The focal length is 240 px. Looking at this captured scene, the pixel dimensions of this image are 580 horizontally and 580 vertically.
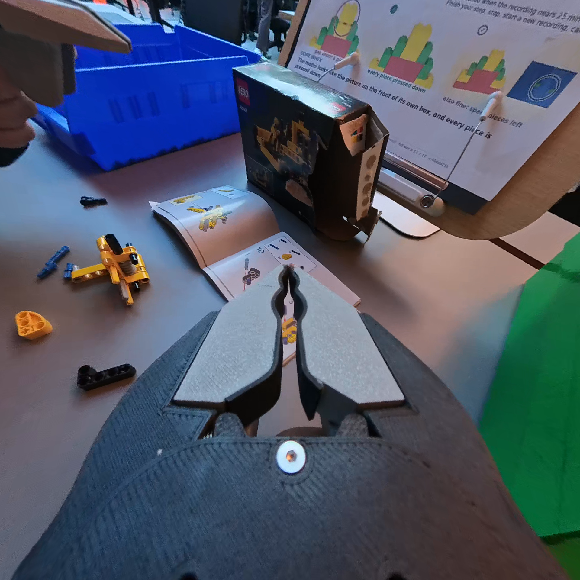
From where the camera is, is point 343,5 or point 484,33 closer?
point 484,33

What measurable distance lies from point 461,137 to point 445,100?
0.037 meters

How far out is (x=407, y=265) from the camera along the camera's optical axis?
10.84 inches

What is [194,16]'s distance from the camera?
47.96 inches

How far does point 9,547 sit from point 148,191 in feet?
1.019

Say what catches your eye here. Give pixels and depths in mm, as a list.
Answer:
- small black pin (93, 201): 271 mm
- grey table (423, 282): 262 mm
- blue pin (53, 261): 215 mm
- black L-shaped beam (105, 376): 162 mm
- partly built yellow assembly (116, 267): 193 mm

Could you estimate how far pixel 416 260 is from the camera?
0.283 m

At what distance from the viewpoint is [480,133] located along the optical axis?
21.1 centimetres

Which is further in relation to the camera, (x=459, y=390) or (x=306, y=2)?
(x=306, y=2)

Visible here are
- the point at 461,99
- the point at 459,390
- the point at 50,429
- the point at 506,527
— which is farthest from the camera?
the point at 461,99

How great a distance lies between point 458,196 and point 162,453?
0.279 metres

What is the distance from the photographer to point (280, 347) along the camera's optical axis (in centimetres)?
8.4

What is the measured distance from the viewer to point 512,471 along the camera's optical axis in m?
0.122

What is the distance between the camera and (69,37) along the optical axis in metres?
0.153

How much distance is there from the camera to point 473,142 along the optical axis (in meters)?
0.214

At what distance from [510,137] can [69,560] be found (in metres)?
0.318

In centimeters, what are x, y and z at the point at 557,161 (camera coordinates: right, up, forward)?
(20.7, 10.0, 18.9)

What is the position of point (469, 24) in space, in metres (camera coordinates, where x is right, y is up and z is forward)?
(0.151, 0.223, 0.204)
